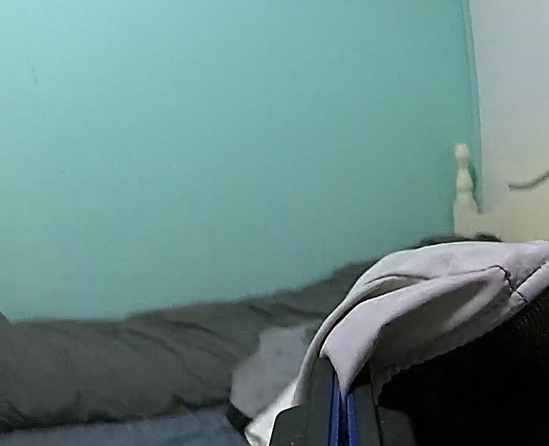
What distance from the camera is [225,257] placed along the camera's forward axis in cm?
135.5

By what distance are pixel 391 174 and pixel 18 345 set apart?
4.176 ft

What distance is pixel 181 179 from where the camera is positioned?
1299mm

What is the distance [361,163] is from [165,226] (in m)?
0.65

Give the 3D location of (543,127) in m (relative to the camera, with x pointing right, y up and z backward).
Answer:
(0.805, 0.306, -1.135)

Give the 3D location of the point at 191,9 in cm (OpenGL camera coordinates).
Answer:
(-27.2, 65.6, -123.3)

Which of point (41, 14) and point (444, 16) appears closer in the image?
point (41, 14)

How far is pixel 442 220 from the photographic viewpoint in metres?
1.50

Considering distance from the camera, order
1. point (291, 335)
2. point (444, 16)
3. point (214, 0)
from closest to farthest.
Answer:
point (291, 335)
point (214, 0)
point (444, 16)

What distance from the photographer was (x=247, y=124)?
132.1 centimetres

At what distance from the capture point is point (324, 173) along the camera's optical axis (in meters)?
1.39

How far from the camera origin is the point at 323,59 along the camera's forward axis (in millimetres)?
1342

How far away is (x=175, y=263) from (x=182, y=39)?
683mm

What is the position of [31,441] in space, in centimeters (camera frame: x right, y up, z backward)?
(-65.4, -53.9, -91.2)

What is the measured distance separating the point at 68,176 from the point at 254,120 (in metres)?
0.59

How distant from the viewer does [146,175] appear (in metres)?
1.27

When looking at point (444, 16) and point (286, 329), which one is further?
point (444, 16)

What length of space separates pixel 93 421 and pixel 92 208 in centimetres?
60.8

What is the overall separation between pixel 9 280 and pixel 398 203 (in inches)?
51.60

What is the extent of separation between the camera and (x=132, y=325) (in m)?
1.19

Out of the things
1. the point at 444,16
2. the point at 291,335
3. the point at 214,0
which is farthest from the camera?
the point at 444,16

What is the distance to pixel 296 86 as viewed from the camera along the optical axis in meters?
1.34

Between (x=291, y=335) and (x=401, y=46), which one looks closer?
(x=291, y=335)
